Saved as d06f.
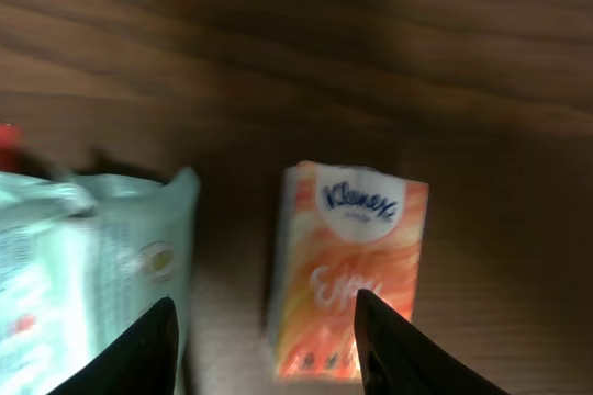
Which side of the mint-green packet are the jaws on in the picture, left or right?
right
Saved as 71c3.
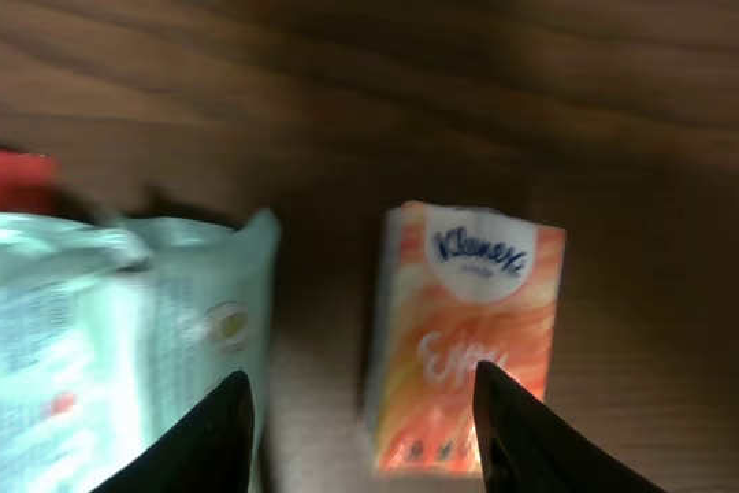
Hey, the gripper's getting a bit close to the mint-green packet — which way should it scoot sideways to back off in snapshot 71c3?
right
